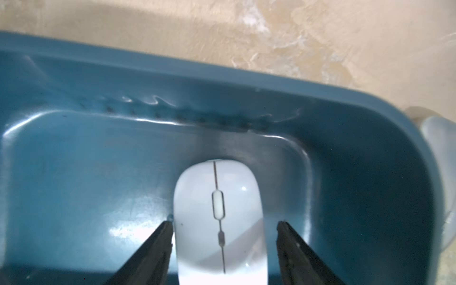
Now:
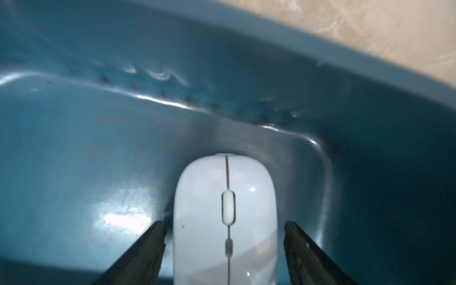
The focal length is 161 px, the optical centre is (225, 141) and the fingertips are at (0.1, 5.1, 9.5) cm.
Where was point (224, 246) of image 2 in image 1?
[217, 237]
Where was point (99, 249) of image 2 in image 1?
[114, 252]
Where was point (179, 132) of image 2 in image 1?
[174, 145]
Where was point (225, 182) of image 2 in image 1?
[213, 184]
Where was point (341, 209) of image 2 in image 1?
[323, 198]
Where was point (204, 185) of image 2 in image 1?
[196, 187]
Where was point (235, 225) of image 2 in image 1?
[225, 219]
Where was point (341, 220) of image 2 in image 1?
[324, 210]
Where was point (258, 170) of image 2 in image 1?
[242, 171]
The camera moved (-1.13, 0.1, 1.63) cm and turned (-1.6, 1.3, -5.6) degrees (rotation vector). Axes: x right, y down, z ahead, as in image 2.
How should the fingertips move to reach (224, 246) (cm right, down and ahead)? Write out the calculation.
In image 1: (217, 237)
Lens distortion: small
Corrected for the turn = (217, 237) rotated by (1.6, -1.3, 5.6) degrees = (205, 230)
Disparity in x = 205 - 224 = -19 px
Pixels from centre = 205 - 225 = -20 px
Depth = (focal length * move right - pixels from centre * move ahead) / disparity = (161 * (-1.13) - (-20) * 1.63) / (-19) = (-181.93 - (-32.6)) / (-19) = -149.33 / (-19) = 7.9 cm
Right of the camera ≈ -0.1 cm
Down from the camera ≈ 4.8 cm
From the fingertips = (right, down, depth) - fingertips = (-0.1, 4.8, 7.9) - (0.1, 5.1, 9.5) = (-0.2, -0.3, -1.6) cm
Would closing now pinch that exact spot? yes
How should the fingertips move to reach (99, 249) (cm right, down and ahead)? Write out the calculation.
In image 1: (114, 252)
Lens distortion: small
Corrected for the turn = (114, 252) rotated by (1.6, -1.3, 5.6) degrees = (100, 236)
Disparity in y = 236 - 249 = -13 px
Pixels from centre = 236 - 141 = 95 px
Depth = (focal length * move down - pixels from centre * move ahead) / disparity = (161 * 0.1 - 95 * 1.63) / (-13) = (16.1 - 154.85) / (-13) = -138.75 / (-13) = 10.7 cm
Right of the camera ≈ -8.5 cm
Down from the camera ≈ 6.7 cm
From the fingertips = (right, down, depth) - fingertips = (-8.5, 6.7, 10.7) - (0.1, 5.1, 9.5) = (-8.6, 1.6, 1.2) cm
Would closing now pinch that exact spot? no
